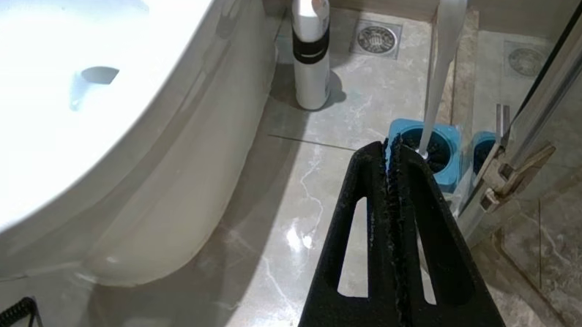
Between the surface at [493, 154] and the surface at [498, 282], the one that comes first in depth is the surface at [493, 154].
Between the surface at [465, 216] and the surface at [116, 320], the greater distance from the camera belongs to the surface at [116, 320].
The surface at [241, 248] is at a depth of seven hundred sixty-five millimetres.
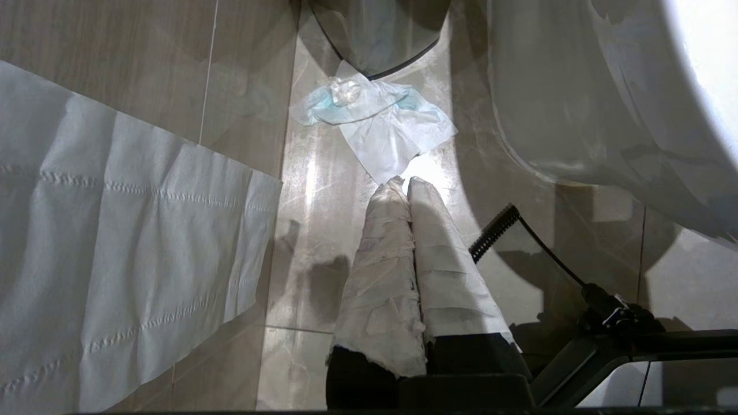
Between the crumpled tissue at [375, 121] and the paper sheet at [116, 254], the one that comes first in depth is the paper sheet.
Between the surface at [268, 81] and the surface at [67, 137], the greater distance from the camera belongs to the surface at [268, 81].
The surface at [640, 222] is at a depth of six hundred twenty-six millimetres.
